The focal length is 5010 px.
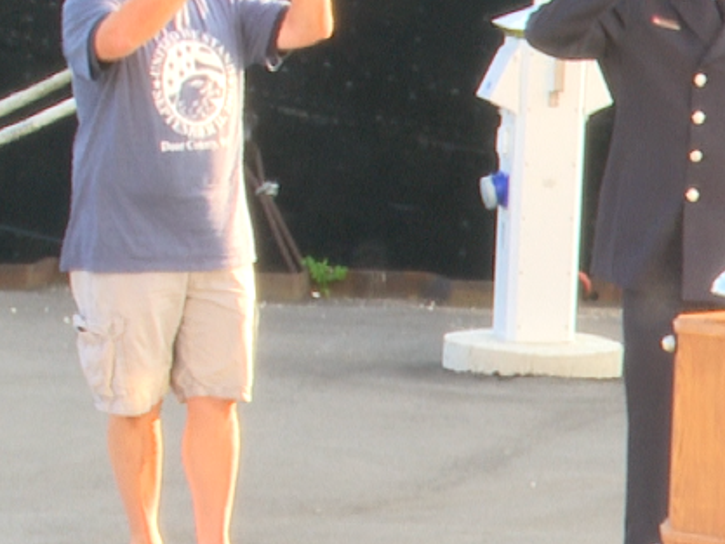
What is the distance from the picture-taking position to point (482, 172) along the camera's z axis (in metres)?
18.9

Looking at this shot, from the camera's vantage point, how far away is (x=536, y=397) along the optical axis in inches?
604

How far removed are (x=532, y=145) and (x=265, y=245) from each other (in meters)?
3.37

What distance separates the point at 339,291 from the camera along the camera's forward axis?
19.2m

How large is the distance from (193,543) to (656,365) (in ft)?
6.92

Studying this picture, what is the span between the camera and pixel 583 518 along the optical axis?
11996 mm

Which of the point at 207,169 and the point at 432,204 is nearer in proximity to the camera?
the point at 207,169

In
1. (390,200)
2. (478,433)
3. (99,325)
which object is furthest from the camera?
(390,200)

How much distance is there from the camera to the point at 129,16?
9.77 meters

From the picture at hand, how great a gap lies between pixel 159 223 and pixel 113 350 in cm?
27

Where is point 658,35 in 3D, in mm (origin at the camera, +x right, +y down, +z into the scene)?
(570, -456, 9646)

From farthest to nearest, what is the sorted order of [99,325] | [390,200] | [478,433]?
[390,200] → [478,433] → [99,325]

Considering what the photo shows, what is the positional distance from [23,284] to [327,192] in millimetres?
1255

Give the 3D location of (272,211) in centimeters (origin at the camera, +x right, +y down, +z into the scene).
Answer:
(-34, -23, 1871)

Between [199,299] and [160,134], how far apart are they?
0.40 metres

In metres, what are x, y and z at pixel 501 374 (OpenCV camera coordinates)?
(0.44, 0.33, 16.01)

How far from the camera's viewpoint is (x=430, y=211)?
18938mm

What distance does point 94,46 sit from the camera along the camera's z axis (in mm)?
9957

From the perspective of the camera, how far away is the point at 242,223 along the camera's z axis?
34.7 ft

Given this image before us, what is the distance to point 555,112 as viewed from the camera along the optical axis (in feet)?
52.6

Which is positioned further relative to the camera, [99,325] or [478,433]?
[478,433]

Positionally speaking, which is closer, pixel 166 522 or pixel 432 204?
pixel 166 522

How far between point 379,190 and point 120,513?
7.14m
